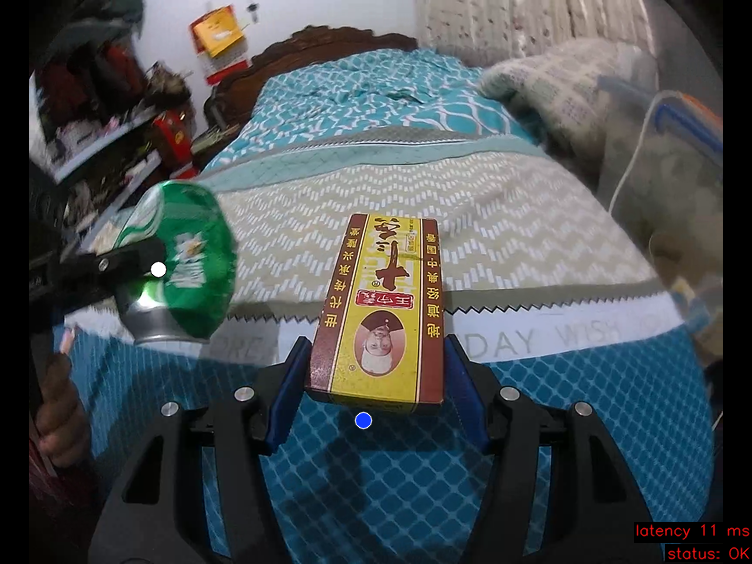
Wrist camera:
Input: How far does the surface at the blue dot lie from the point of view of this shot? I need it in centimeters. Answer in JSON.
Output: {"answer_cm": 14.0}
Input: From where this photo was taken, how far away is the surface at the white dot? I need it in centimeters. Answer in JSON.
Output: {"answer_cm": 11.4}
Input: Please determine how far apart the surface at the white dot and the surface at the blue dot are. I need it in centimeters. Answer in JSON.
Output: {"answer_cm": 14.7}
